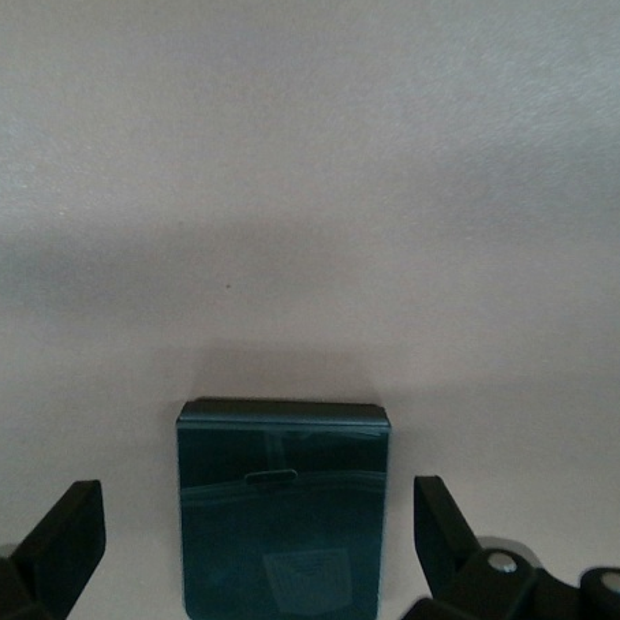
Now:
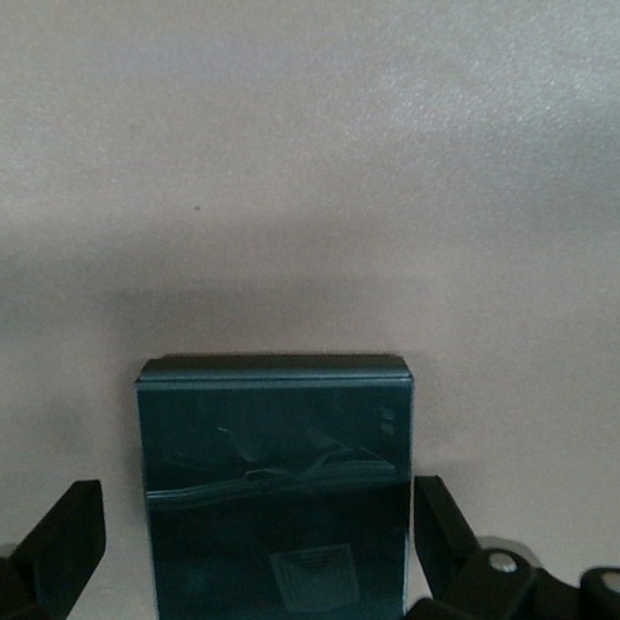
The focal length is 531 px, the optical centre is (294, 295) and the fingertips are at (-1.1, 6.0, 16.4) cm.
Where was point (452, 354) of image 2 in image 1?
[428, 394]
